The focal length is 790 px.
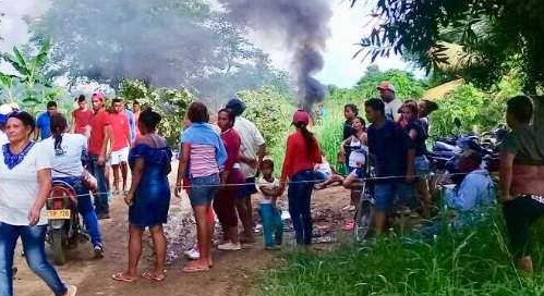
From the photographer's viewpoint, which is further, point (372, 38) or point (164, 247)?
point (164, 247)

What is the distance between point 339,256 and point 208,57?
1126 inches

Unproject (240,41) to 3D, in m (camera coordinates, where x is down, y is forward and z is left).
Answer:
(-4.78, 35.43, 1.42)

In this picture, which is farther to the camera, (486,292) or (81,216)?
(81,216)

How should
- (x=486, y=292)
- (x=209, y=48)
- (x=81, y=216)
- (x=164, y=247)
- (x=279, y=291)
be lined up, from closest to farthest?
(x=486, y=292) < (x=279, y=291) < (x=164, y=247) < (x=81, y=216) < (x=209, y=48)

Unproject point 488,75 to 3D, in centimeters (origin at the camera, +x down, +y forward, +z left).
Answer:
(-98, 1080, -289)

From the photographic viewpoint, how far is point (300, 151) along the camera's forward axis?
8577 mm

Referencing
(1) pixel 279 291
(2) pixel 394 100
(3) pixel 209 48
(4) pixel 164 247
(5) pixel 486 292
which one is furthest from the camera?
(3) pixel 209 48

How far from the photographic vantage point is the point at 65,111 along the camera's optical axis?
970 inches

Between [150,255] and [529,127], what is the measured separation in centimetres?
481

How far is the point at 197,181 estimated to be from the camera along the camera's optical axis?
7.93 m

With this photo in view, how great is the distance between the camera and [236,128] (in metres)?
9.14

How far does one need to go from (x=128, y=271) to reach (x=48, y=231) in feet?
3.67

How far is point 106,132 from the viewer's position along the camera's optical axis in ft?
39.2

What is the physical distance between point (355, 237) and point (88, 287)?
8.95 ft

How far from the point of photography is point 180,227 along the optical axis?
36.3 feet

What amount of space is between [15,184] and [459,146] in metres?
5.79

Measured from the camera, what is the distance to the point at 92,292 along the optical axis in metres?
7.23

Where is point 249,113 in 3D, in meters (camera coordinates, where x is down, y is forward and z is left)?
(-0.97, 22.37, 0.65)

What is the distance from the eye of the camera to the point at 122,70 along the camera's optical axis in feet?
110

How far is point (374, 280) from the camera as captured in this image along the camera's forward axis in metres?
6.18

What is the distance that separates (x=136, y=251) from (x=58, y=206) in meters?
1.12

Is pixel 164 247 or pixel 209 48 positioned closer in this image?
pixel 164 247
